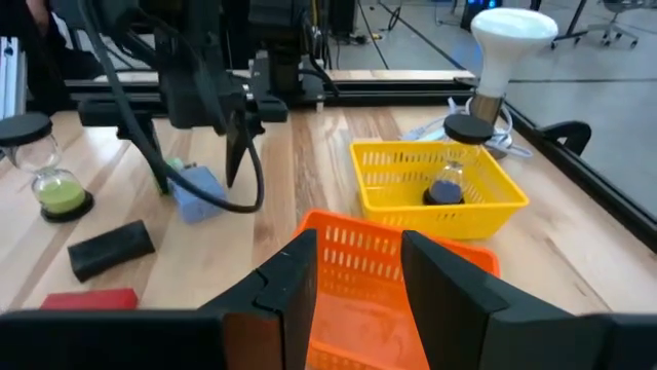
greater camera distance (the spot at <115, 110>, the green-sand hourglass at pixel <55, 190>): green-sand hourglass at pixel <55, 190>
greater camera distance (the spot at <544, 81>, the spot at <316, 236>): spot at <544, 81>
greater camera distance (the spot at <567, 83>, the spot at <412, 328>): spot at <567, 83>
